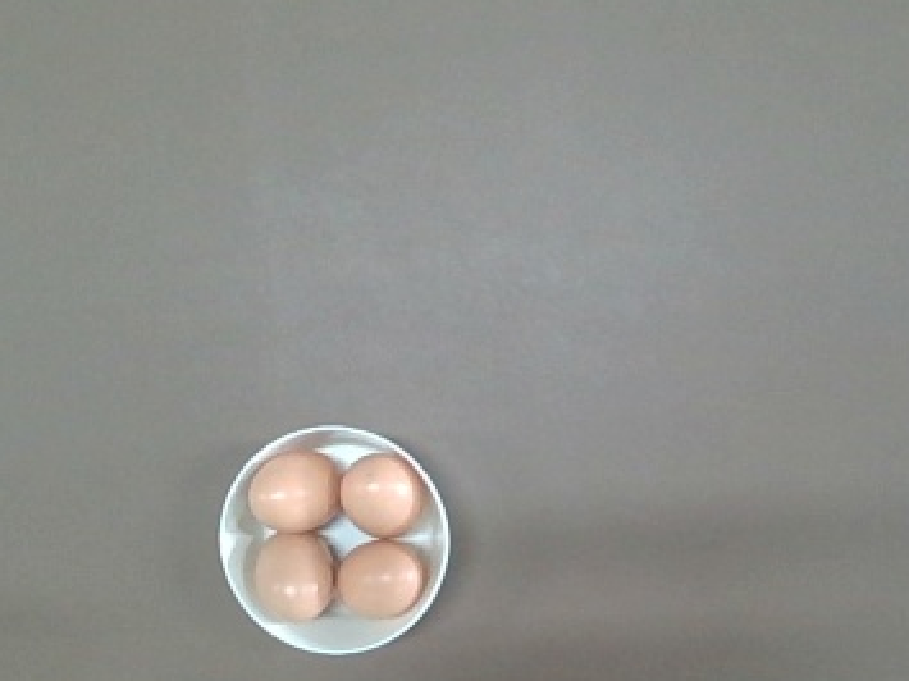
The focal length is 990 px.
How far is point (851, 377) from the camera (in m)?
0.539
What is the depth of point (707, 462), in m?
0.547
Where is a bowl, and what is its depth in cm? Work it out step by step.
Pixel: (336, 631)
Opposite edges: (221, 540), (449, 540)
Size in pixels = 449 - 221 = 228 px
Real size ≈ 12.0 cm
Distance = focal length · real size / size in pixels = 990 · 12.0 / 228 = 52.1 cm
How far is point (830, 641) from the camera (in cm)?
55.4
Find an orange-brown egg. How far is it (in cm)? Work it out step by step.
Pixel: (290, 564)
Opposite edges: (294, 533), (294, 620)
Size in pixels = 620 - 533 = 87 px
Real size ≈ 4.5 cm
Distance = focal length · real size / size in pixels = 990 · 4.5 / 87 = 51.2 cm
